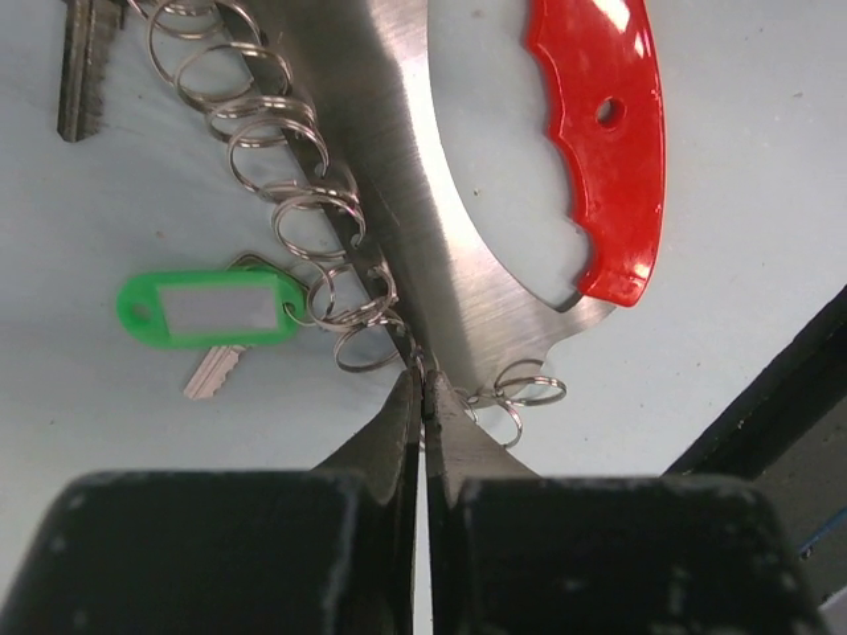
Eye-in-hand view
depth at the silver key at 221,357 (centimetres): 15.1
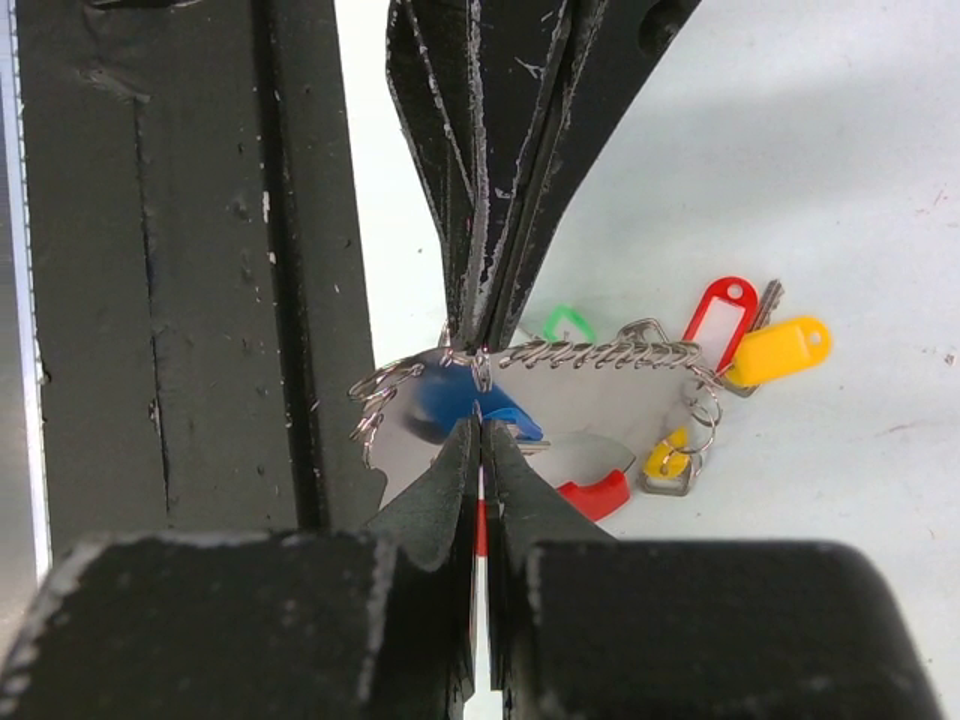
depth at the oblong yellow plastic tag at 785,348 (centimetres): 25.0
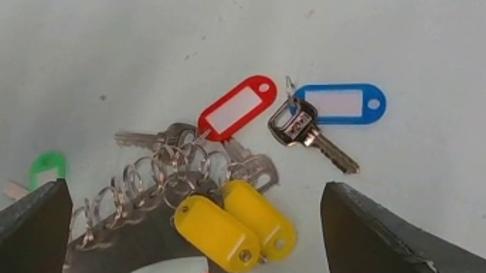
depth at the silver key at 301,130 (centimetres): 28.4
